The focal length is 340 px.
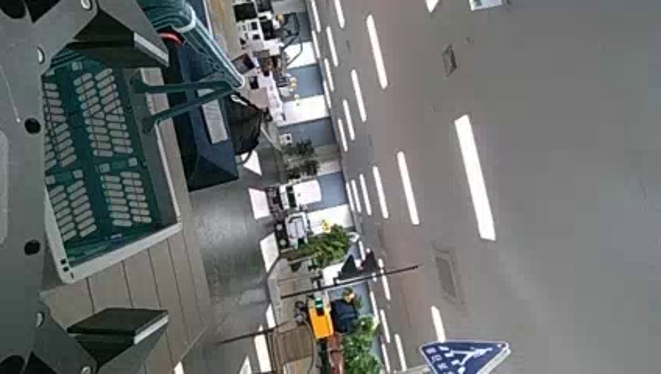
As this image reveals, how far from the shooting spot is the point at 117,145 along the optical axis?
0.39 meters

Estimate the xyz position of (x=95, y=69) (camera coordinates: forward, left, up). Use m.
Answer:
(0.379, 0.268, 0.137)

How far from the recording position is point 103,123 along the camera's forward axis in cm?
38.2

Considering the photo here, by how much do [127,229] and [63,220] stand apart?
0.06 m

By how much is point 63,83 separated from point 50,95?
0.02 metres

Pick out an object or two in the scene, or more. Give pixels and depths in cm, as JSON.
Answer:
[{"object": "crate", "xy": [97, 156], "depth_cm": 38.4}]

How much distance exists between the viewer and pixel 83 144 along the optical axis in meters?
0.38

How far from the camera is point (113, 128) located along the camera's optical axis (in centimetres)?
38.4

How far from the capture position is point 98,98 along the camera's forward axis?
0.38 metres

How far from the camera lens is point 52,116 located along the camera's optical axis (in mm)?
373

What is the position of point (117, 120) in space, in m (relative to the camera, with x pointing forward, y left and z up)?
(0.382, 0.245, 0.079)

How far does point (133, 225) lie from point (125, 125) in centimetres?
11.6

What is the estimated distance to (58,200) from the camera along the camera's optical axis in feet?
1.23

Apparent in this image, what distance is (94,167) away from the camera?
1.262 ft
